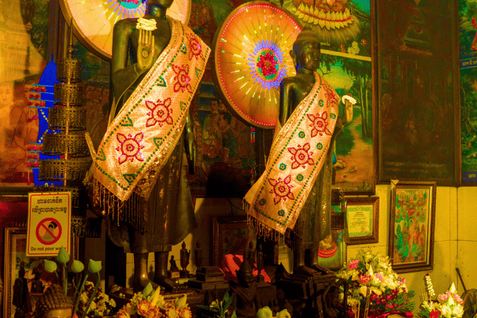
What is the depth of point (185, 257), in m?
4.906
